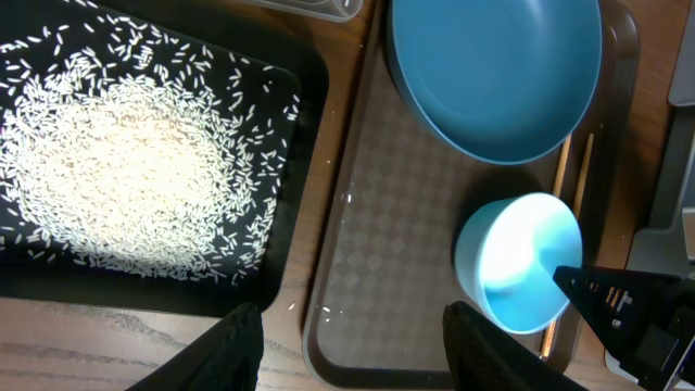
What's the hand-relative offset to the blue plate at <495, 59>? No need to be exact.
Answer:
13 centimeters to the right, 4 centimeters up and 27 centimeters forward to reach the blue plate.
how far is the hand from the brown tray at <414, 186> at the finger tips
No need to be exact.
Answer:
Roughly 22 centimeters.
Closer to the TCP: the bowl at <519, 237> or the black tray at <59, 281>?
Answer:
The black tray — that one's closer.
